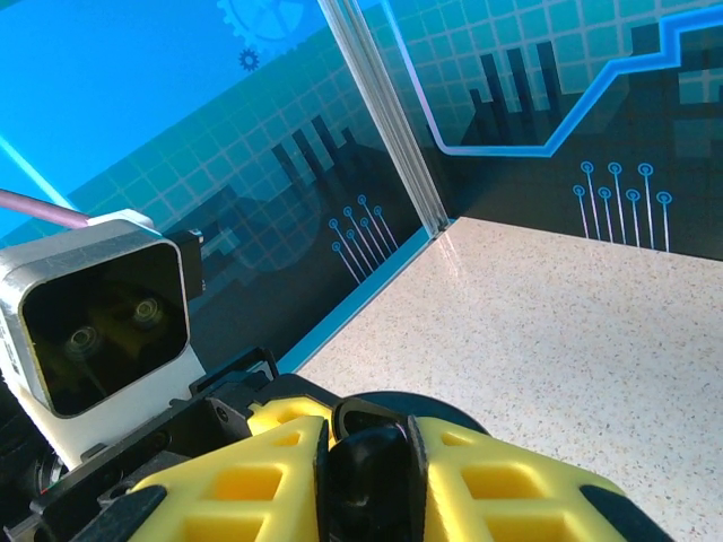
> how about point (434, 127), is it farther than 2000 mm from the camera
Nope.
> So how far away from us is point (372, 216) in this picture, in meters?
It's roughly 0.856 m from the lens.
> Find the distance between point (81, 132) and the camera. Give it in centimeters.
Somewhere near 56.8 cm.
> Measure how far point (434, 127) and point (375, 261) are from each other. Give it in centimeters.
Estimated: 27.7 cm.
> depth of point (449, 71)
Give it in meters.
About 0.667 m.
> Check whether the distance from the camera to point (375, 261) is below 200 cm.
Yep.
